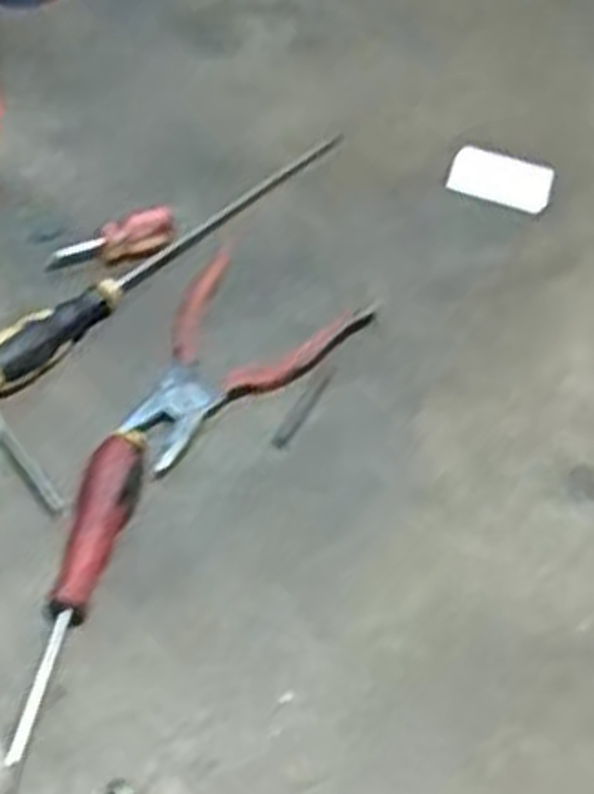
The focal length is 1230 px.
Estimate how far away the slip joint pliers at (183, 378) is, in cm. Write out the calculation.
Edges: (159, 477), (371, 304)
Actual span parallel to the image plane ≈ 17.3 cm
Span in pixels = √((371 - 159)² + (477 - 304)²) = 274 px
Distance = focal length × actual span / span in pixels = 1230 × 17.3 / 274 = 77.7 cm
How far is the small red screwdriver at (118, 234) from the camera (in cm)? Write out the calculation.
Edges: (50, 259), (175, 223)
Actual span parallel to the image plane ≈ 8.6 cm
Span in pixels = √((175 - 50)² + (259 - 223)²) = 130 px
Distance = focal length × actual span / span in pixels = 1230 × 8.6 / 130 = 81.4 cm
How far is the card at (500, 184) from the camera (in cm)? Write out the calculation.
Edges: (450, 165), (550, 193)
Actual span parallel to the image plane ≈ 7.5 cm
Span in pixels = √((550 - 450)² + (193 - 165)²) = 104 px
Distance = focal length × actual span / span in pixels = 1230 × 7.5 / 104 = 88.7 cm
